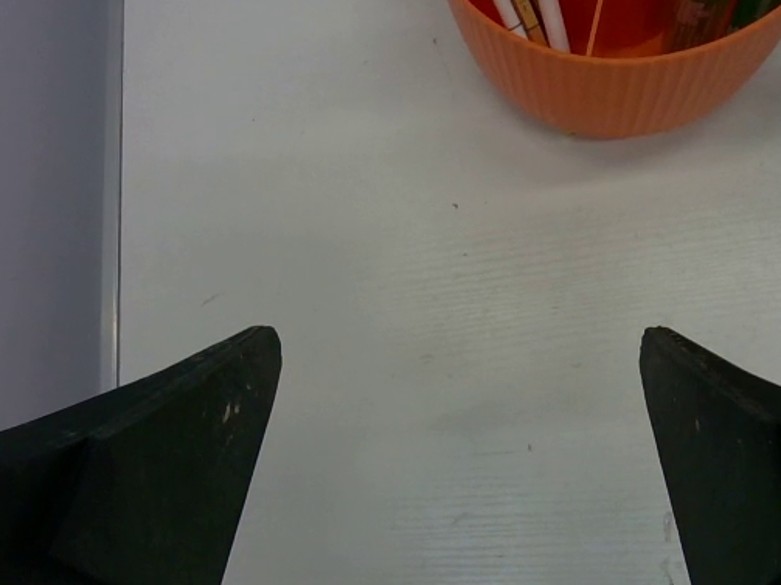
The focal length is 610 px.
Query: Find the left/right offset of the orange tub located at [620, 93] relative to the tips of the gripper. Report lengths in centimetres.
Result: I'd say 5.4 centimetres to the right.
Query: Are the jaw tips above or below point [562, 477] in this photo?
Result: The jaw tips appear above point [562, 477] in the photo.
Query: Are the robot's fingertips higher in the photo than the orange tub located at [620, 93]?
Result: No.
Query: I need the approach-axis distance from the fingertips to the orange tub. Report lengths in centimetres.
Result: Around 9.9 centimetres forward.
